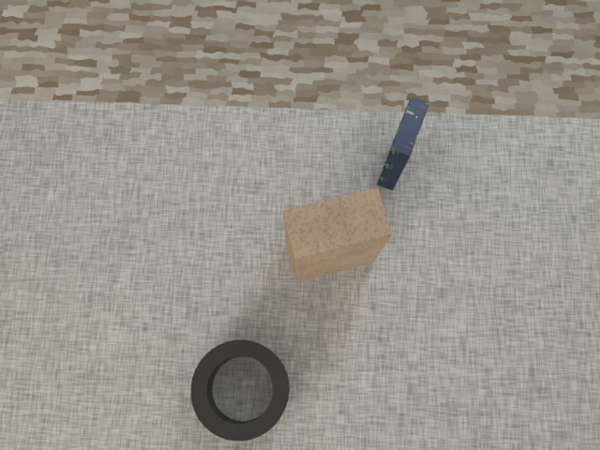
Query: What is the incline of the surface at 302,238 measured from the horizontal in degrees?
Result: 0°.
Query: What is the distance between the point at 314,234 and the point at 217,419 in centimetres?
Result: 25.1 cm.
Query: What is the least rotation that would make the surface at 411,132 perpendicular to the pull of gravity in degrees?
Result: 0°.
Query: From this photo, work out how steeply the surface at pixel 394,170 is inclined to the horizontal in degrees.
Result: 90°.
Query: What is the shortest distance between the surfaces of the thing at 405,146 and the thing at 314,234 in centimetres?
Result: 5.8 cm.
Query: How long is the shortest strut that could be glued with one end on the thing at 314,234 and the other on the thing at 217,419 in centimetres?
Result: 8.8 cm.
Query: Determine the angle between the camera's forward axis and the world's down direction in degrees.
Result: 13°.
